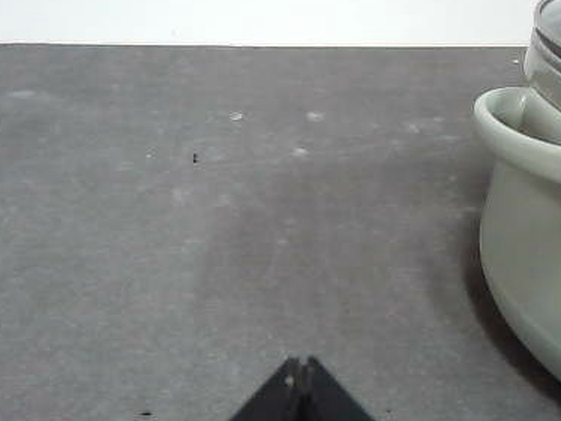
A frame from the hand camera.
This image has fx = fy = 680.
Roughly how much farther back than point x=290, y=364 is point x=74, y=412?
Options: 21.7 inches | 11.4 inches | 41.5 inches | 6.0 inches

6.0 inches

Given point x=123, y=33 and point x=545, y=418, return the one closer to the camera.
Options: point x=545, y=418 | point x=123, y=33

point x=545, y=418

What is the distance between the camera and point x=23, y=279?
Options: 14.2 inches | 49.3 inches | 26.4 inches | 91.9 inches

14.2 inches

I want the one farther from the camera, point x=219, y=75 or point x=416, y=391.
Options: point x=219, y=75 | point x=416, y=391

point x=219, y=75

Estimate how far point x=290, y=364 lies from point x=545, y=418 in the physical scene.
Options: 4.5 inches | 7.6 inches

7.6 inches

